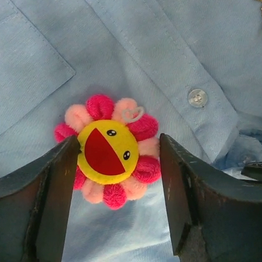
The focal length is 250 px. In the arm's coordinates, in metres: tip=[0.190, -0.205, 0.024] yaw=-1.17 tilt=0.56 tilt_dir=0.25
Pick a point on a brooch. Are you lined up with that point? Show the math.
Brooch: pixel (108, 151)
Spot straight below the gripper: (118, 142)
Error right in the picture ≈ -0.005 m
Error up in the picture ≈ -0.005 m
Picture right, in the arm's axes = (cos(yaw), sin(yaw)) = (cos(-1.17), sin(-1.17)) = (0.390, -0.921)
Picture up, in the arm's axes = (-sin(yaw), cos(yaw)) = (0.921, 0.390)
Move = error right × picture right + error up × picture up = -0.005 × (0.390, -0.921) + (-0.005) × (0.921, 0.390) = (-0.007, 0.003) m
New position = tip + move = (0.190, -0.205) + (-0.007, 0.003) = (0.183, -0.202) m
Distance to move = √((-0.007)² + 0.003²) = 0.008 m
Lined up (within 0.02 m)? 0.008 < 0.02, so yes
